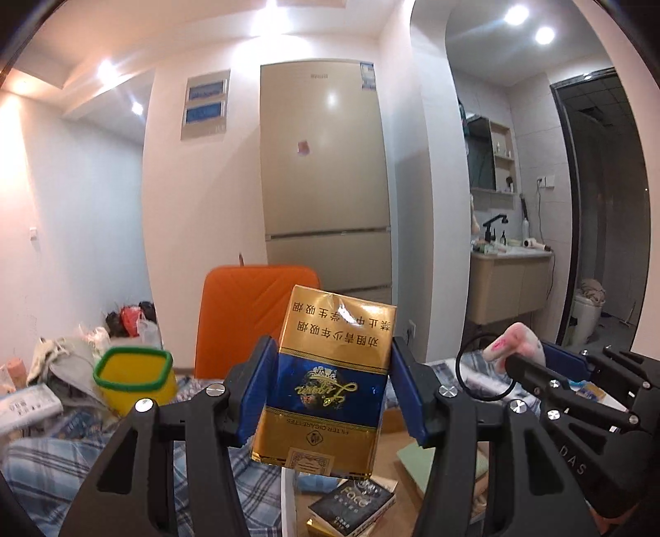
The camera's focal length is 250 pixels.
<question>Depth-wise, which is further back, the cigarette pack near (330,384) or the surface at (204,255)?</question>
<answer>The surface at (204,255).</answer>
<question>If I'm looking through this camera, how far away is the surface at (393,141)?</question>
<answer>I'd estimate 144.1 cm.</answer>
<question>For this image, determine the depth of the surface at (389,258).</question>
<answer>Its depth is about 106.0 cm.</answer>
